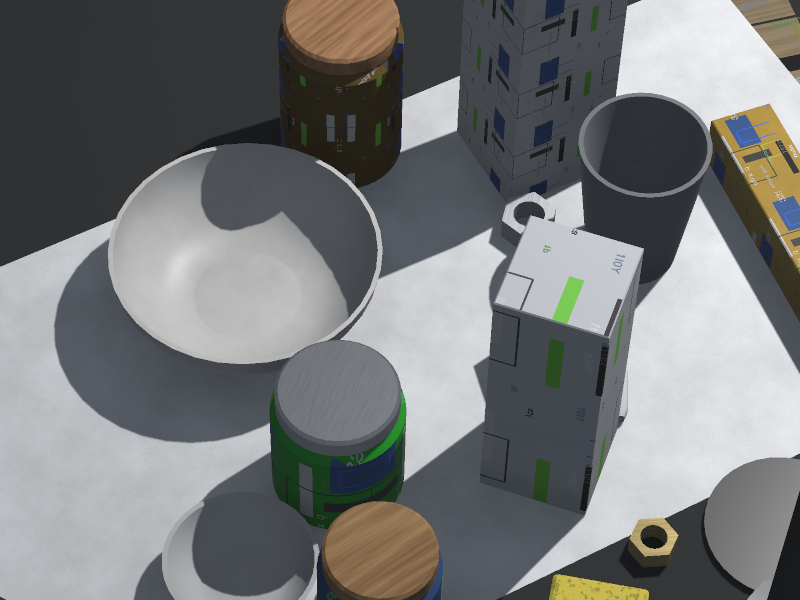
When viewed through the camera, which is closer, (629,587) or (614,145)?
(629,587)

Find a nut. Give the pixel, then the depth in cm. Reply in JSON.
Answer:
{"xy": [523, 210], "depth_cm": 178.9}

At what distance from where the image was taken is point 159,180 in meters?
1.748

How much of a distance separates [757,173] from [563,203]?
0.422ft

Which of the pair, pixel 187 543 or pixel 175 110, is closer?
pixel 187 543

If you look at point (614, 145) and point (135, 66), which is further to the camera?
point (135, 66)

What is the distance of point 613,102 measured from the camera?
1.714 metres

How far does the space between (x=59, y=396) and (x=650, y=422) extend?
367mm

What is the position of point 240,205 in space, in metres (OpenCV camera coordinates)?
(-0.103, -0.061, 1.776)

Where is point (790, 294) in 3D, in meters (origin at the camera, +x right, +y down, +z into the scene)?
(0.249, -0.004, 1.751)

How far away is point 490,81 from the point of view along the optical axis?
1741 millimetres

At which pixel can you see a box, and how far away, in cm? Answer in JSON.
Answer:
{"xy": [558, 363], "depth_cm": 154.6}

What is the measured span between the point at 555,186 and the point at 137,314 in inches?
11.60

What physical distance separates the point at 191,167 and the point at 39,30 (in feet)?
0.639

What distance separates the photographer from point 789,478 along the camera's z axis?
1678 mm

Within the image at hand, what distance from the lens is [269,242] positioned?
5.819ft

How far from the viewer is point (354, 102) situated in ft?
5.667

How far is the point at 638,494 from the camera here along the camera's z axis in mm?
1674

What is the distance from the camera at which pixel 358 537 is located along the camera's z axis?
154.0cm
